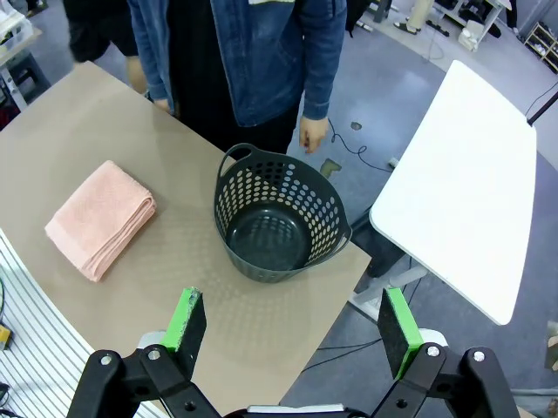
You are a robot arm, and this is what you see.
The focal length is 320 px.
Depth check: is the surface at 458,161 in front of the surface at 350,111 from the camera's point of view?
Yes
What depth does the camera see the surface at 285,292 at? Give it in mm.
717 millimeters.
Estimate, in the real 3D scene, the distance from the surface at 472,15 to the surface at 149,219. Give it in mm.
Approximately 4604 millimeters.
